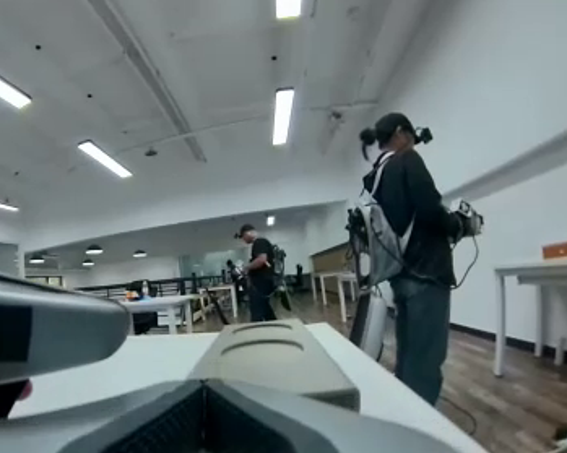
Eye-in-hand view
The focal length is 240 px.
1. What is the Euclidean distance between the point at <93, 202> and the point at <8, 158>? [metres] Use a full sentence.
The segment joining the point at <93, 202> and the point at <8, 158> has a length of 1.97 meters.
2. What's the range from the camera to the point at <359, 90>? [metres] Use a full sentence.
The distance between the lens and the point at <359, 90> is 3.25 meters.
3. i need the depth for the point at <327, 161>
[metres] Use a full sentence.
In this image, the depth of the point at <327, 161> is roughly 4.92 meters.
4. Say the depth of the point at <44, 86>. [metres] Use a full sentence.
The camera is separated from the point at <44, 86> by 1.96 meters.
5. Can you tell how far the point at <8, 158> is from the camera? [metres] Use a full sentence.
Relative to the camera, the point at <8, 158> sits at a depth of 2.60 meters.
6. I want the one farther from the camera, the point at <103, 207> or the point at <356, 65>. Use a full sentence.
Between the point at <356, 65> and the point at <103, 207>, the one that lies farther from the camera is the point at <103, 207>.
